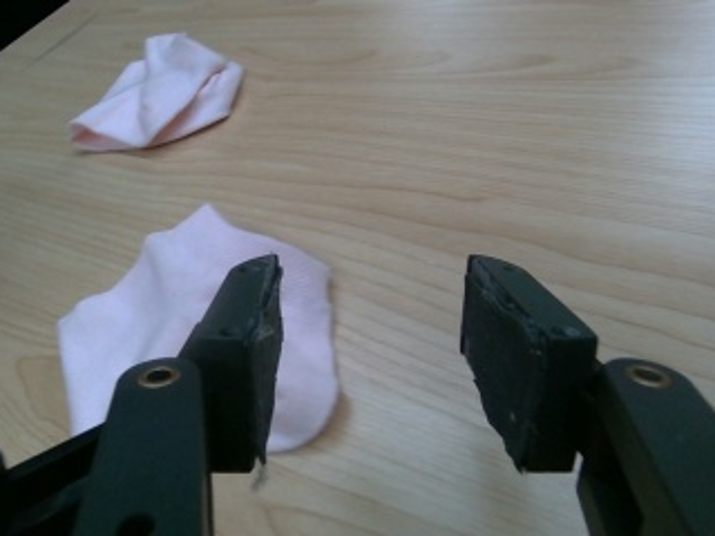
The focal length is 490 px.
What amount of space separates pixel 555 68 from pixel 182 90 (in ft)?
0.617

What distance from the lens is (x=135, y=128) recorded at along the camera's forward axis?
0.263 meters

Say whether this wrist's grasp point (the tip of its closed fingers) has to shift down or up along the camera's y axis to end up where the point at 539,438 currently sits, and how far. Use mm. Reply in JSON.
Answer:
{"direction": "down", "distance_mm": 20}

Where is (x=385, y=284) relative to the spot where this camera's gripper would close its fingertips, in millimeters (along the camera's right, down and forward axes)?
(6, -1, 59)

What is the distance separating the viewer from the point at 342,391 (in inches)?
5.90

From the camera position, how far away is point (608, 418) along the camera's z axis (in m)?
0.066

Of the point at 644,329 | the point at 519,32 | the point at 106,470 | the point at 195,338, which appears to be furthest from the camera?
the point at 519,32

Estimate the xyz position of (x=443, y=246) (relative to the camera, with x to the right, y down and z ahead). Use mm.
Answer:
(31, -8, 176)

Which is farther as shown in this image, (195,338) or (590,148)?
(590,148)

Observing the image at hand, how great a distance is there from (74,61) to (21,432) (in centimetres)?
31.5

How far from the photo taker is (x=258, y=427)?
75 mm

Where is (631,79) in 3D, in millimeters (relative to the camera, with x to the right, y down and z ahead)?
(115, -79, 208)

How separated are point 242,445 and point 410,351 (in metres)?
0.087

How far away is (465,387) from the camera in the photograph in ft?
0.469

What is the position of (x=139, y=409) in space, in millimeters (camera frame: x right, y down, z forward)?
(-27, 18, 60)

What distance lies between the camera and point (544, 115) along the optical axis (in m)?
0.207

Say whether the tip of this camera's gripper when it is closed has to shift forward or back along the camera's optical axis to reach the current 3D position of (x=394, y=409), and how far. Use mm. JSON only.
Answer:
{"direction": "forward", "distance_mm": 31}

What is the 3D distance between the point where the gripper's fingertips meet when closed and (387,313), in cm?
5.2

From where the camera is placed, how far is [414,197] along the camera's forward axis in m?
0.194

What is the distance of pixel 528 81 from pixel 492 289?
167 millimetres

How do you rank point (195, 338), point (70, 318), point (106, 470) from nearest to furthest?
1. point (106, 470)
2. point (195, 338)
3. point (70, 318)

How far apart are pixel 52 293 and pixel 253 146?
0.378 ft

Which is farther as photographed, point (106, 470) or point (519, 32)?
point (519, 32)

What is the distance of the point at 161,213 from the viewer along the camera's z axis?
22.5 centimetres

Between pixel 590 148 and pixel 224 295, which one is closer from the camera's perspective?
pixel 224 295

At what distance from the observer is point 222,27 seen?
0.339 m

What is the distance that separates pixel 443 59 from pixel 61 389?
0.229m
